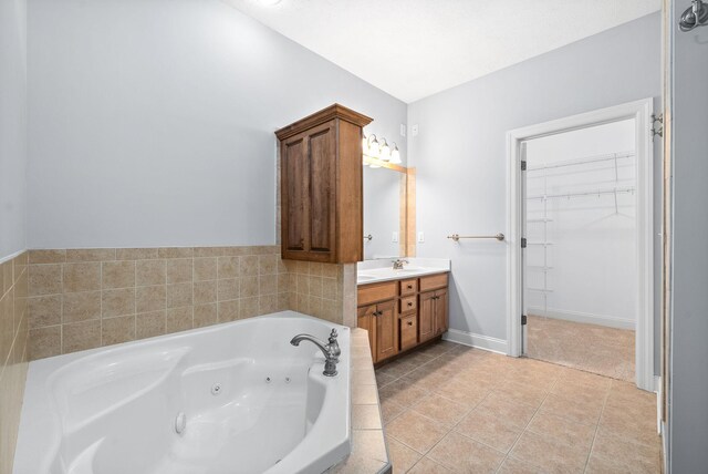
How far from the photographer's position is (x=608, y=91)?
236 cm

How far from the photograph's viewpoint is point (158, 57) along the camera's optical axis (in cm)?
180

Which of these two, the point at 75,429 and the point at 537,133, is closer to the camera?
the point at 75,429

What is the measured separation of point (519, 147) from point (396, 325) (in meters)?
1.93

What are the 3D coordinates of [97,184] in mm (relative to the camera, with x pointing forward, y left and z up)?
(1602, 1311, 269)

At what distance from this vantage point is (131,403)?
132 centimetres

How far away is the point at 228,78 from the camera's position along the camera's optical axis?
6.88ft

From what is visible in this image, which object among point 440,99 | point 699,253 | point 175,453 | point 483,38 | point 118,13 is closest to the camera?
point 699,253

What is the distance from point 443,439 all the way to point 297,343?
976 millimetres

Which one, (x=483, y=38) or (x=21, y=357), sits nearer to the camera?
(x=21, y=357)

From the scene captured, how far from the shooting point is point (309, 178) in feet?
6.89

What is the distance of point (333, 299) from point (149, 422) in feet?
3.69

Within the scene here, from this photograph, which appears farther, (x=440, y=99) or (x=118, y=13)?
(x=440, y=99)

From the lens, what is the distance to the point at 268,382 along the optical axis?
1826 millimetres

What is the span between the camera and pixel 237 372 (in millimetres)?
1813

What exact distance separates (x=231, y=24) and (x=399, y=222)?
231 centimetres

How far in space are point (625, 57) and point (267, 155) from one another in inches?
107

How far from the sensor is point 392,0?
82.0 inches

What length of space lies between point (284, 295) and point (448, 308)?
1777mm

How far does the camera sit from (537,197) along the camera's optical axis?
4.34 meters

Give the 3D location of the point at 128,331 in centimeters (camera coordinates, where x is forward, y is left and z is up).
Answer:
(168, 121, -51)

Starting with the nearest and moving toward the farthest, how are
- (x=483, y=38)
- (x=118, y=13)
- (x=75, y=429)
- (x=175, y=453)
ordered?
1. (x=75, y=429)
2. (x=175, y=453)
3. (x=118, y=13)
4. (x=483, y=38)

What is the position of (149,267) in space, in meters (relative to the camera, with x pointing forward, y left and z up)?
(1.75, 1.14, -0.17)
